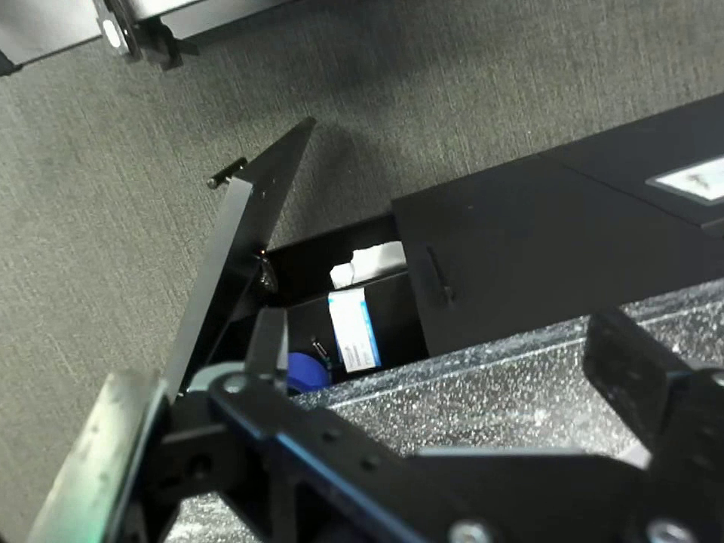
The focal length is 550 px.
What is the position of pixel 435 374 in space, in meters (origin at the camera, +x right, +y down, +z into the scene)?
(0.063, 0.089, 0.479)

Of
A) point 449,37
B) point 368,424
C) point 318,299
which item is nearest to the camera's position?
point 368,424

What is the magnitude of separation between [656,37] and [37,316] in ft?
5.21

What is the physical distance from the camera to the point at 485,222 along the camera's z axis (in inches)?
34.08

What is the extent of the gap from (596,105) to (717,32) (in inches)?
10.48

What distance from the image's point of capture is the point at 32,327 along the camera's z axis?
1.41m

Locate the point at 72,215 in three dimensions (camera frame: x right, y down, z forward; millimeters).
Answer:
(-701, -136, 1314)

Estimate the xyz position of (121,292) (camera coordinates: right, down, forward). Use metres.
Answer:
(-0.607, 0.052, 1.374)

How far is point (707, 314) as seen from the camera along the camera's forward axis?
17.60 inches

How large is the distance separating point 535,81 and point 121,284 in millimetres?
1085

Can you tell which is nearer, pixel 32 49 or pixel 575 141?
pixel 32 49

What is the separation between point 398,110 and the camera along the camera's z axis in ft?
4.04

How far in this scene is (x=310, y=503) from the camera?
0.10m

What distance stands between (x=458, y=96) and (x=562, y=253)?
665 mm

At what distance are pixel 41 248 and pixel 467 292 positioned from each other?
115.0 cm

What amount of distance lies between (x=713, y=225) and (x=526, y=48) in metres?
0.71

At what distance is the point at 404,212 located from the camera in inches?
42.94

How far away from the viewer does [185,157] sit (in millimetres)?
1269

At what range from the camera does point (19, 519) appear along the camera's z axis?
1630 mm

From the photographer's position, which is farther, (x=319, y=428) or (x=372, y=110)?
(x=372, y=110)

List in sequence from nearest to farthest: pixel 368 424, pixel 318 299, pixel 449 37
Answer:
pixel 368 424, pixel 318 299, pixel 449 37

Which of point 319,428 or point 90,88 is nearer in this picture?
point 319,428

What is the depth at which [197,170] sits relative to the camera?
1278 mm
